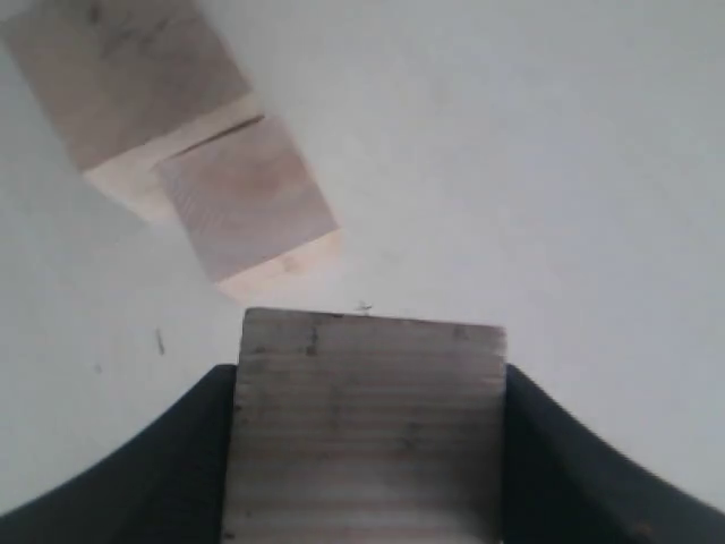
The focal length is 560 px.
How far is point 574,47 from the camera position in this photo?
341 mm

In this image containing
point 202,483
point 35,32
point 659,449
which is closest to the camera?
point 202,483

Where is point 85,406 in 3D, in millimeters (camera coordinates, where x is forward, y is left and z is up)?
(288, 141, -80)

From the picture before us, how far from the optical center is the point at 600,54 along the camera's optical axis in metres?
0.341

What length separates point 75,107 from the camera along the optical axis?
0.234 m

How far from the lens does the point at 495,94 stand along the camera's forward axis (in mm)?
332

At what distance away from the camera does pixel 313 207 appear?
251mm

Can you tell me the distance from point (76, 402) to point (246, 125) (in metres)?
0.168

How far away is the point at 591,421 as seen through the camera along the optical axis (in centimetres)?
29.5

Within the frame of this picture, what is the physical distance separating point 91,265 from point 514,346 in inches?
9.13

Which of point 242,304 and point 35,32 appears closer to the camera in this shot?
point 35,32

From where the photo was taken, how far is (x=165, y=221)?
308 mm

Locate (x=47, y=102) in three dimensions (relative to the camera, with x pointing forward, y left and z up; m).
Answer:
(0.235, 0.131, 0.061)

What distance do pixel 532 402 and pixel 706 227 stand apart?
0.922 ft

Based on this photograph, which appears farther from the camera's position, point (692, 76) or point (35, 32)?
point (692, 76)

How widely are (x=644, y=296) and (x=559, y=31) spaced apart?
16.6cm

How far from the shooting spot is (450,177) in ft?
1.051

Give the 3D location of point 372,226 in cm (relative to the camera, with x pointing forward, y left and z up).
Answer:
(31.2, -0.6, 1.3)

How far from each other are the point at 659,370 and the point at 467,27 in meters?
0.224

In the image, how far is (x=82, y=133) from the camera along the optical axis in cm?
23.3

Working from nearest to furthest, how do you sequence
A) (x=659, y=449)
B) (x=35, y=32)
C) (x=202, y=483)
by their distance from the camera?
(x=202, y=483), (x=35, y=32), (x=659, y=449)
